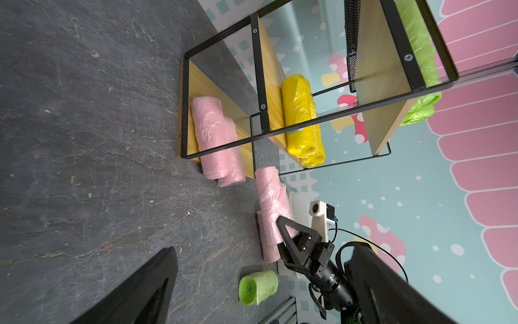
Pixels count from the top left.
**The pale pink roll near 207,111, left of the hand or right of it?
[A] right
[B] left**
B

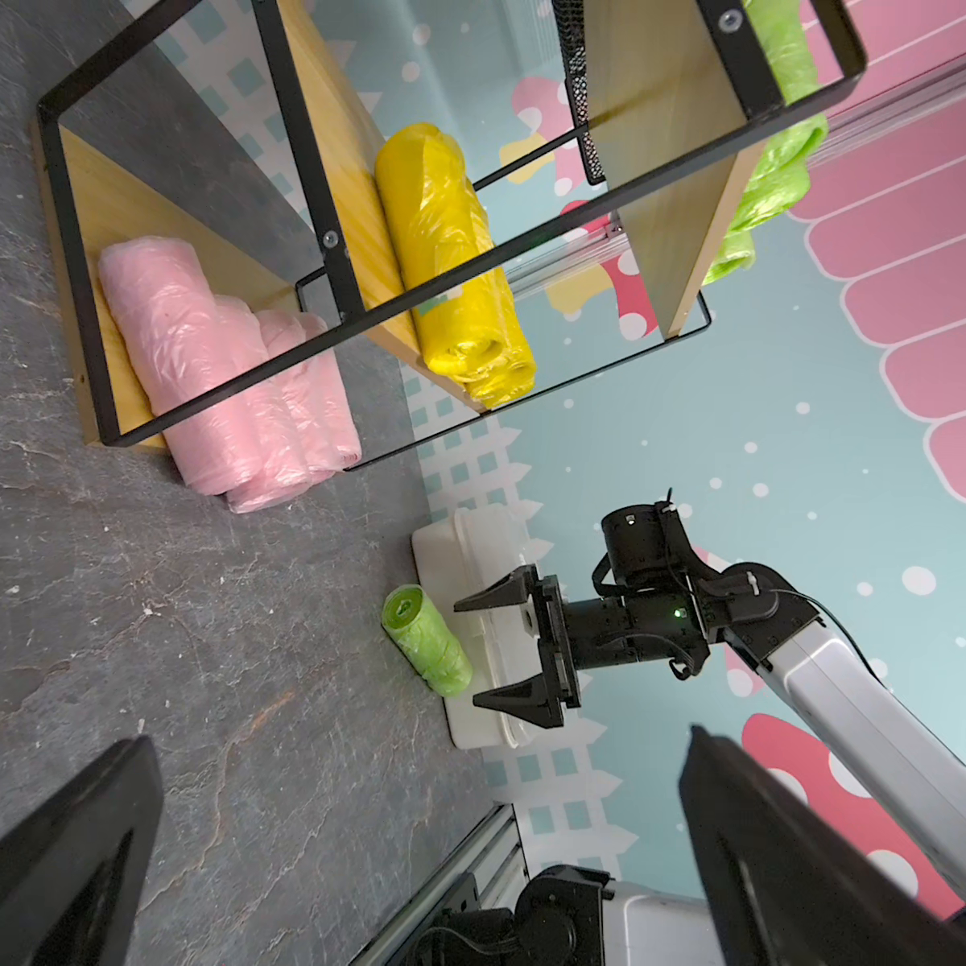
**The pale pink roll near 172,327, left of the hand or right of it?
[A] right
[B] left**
B

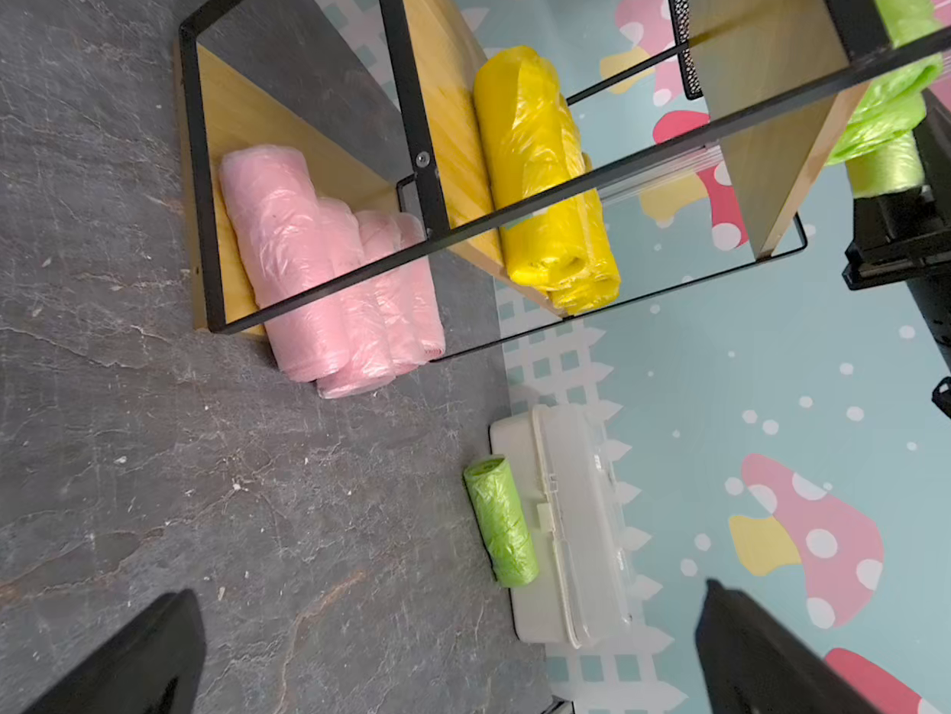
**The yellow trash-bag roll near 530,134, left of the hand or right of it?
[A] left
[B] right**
B

